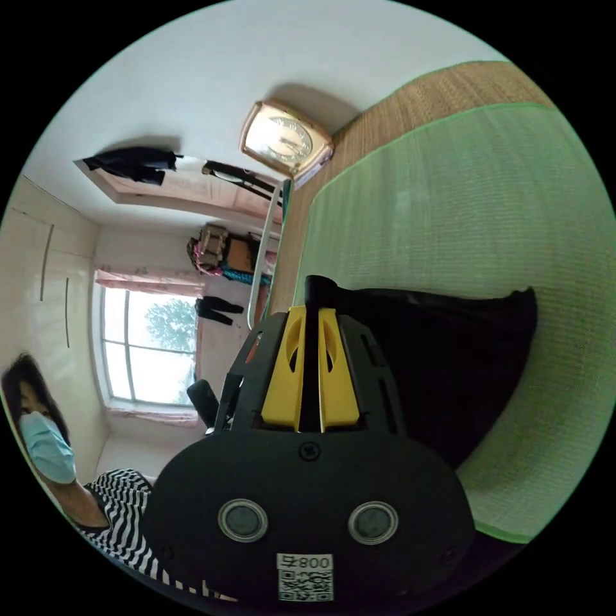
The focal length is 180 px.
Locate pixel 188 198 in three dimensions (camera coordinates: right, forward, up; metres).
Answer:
(-1.485, 1.602, 1.431)

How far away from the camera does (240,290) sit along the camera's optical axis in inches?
138.40

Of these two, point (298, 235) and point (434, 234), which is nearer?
point (434, 234)

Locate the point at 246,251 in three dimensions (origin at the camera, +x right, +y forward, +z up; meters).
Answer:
(-1.015, 2.677, 1.040)

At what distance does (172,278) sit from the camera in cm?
268.5

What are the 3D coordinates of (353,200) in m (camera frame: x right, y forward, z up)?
(0.142, 0.489, 0.366)

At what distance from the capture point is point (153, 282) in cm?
253.2

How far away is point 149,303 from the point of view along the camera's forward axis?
2.766 metres

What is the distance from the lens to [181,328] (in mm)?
3223

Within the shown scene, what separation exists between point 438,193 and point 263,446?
452mm

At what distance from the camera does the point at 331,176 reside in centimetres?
61.8

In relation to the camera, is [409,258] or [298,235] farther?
[298,235]

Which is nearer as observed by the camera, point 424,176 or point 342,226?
point 424,176

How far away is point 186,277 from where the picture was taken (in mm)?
2828

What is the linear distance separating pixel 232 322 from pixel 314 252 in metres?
3.373

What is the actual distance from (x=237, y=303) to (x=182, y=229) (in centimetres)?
180.9

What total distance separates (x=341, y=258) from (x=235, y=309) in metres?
3.430

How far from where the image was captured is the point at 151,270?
244.4cm

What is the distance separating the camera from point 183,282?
282.6 centimetres

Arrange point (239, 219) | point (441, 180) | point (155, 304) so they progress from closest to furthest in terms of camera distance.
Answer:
point (441, 180) < point (239, 219) < point (155, 304)

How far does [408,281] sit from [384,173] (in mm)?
327

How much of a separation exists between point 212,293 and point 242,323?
899 millimetres

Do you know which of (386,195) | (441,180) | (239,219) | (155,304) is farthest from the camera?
(155,304)
